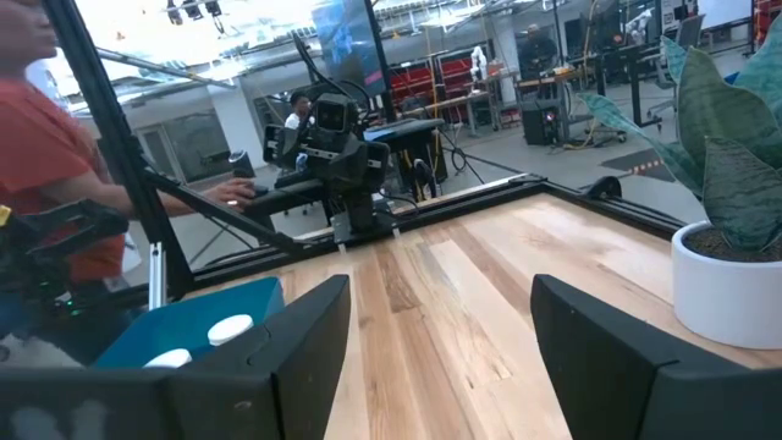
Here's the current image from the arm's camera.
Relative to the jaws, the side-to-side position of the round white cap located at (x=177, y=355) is 23 centimeters to the left.
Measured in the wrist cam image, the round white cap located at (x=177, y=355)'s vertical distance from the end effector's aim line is 21 centimeters down.
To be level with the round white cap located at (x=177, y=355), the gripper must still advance 22 centimeters.
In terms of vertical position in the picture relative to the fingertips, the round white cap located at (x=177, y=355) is further down.
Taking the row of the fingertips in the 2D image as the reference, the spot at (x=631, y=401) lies below it.
